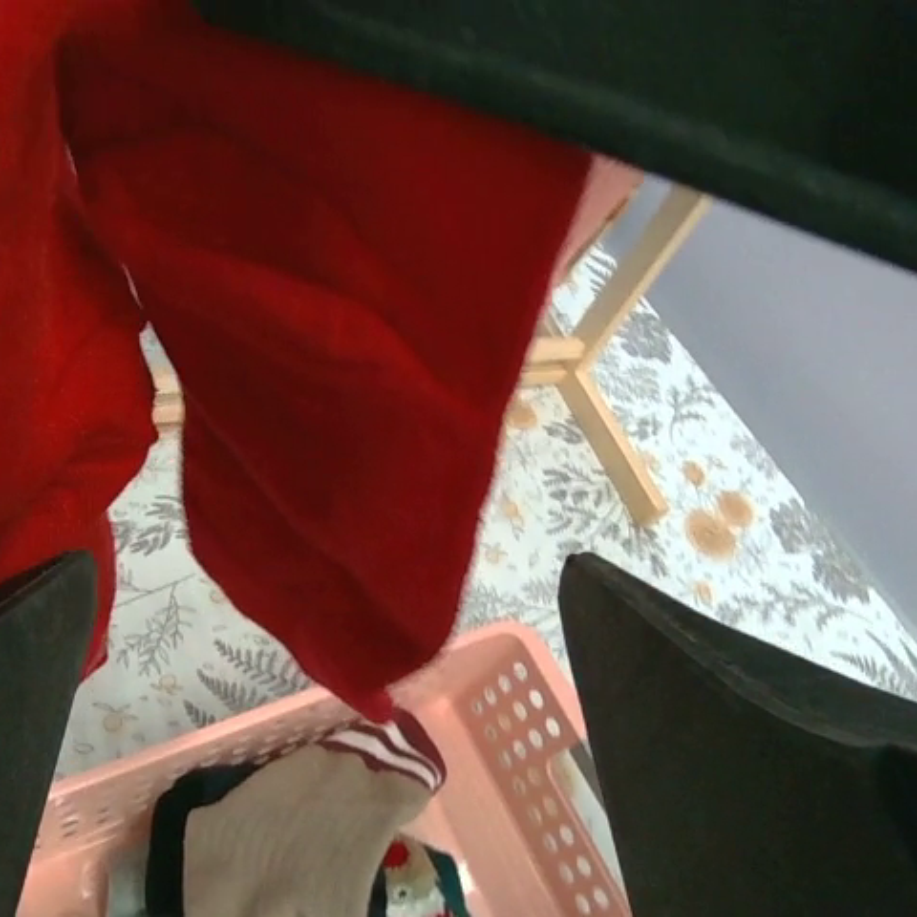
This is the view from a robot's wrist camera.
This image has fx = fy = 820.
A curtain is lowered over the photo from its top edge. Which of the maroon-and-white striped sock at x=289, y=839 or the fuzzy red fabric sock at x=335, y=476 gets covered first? the fuzzy red fabric sock
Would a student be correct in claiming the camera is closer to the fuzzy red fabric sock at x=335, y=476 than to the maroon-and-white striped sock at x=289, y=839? yes
